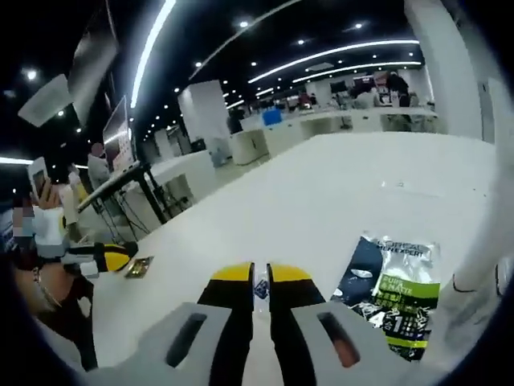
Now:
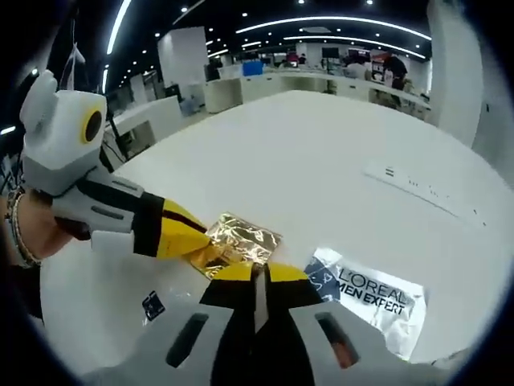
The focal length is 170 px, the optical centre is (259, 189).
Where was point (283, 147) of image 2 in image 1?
[324, 184]
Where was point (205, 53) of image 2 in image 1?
[223, 106]
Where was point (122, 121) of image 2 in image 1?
[156, 175]
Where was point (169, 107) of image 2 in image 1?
[199, 161]
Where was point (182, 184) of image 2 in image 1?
[258, 217]
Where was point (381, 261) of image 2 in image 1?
[403, 236]
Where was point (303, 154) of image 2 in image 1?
[340, 187]
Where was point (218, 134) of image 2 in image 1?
[271, 181]
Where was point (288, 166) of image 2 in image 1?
[332, 196]
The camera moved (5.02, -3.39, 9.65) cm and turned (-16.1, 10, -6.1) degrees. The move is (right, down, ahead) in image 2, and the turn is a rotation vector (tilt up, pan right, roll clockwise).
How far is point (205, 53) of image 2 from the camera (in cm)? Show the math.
Same point in image 1: (223, 106)
Lens distortion: too large to triangulate
Depth ≈ 319.9 cm
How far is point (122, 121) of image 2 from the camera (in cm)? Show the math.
Same point in image 1: (156, 175)
Lens distortion: too large to triangulate
Depth ≈ 113.5 cm
